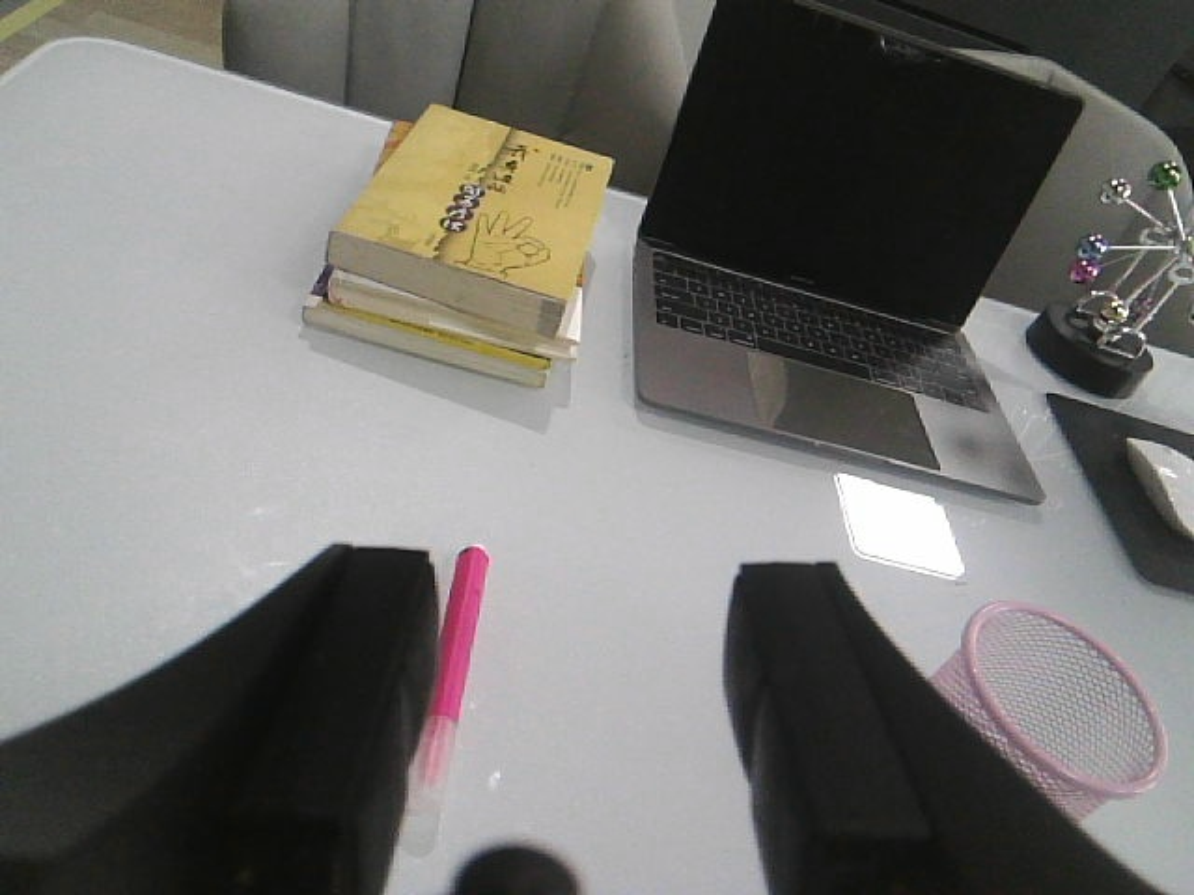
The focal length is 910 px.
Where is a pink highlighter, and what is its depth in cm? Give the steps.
Position in the image: (433, 756)
Edges: (414, 854), (472, 546)
Size in pixels = sqrt((472 - 414)^2 + (854 - 546)^2) = 313 px
Actual size: about 13.8 cm
Depth = focal length * actual size / size in pixels = 910 * 13.8 / 313 = 40.1 cm
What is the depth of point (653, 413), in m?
0.600
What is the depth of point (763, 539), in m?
0.542
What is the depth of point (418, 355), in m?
0.570
